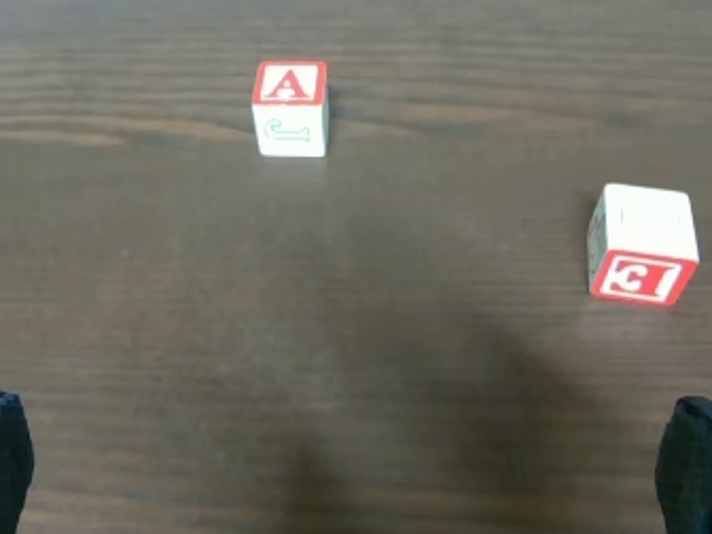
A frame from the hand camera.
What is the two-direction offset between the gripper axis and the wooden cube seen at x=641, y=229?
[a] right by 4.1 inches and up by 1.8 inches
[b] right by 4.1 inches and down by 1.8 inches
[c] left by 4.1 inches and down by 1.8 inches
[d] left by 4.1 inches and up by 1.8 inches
b
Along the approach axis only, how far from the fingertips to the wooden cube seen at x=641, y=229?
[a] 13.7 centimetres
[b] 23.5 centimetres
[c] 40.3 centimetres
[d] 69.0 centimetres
a
